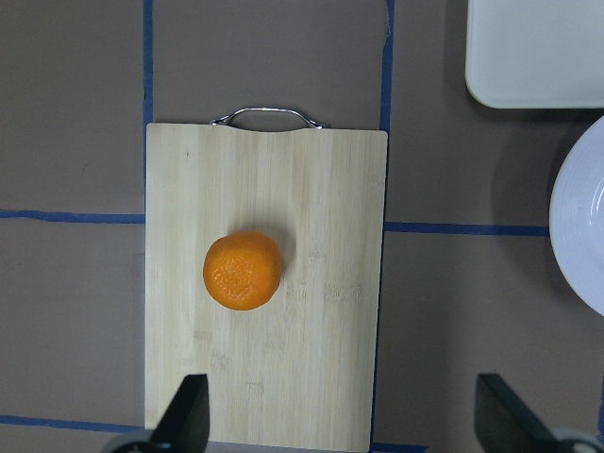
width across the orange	69 millimetres
